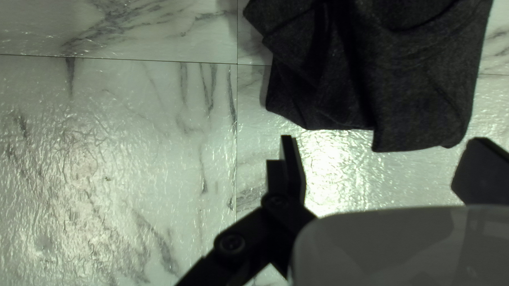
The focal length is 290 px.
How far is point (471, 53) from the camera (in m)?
0.226
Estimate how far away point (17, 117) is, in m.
0.219
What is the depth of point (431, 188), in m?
0.312
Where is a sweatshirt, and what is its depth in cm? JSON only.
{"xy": [366, 69], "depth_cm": 18.4}
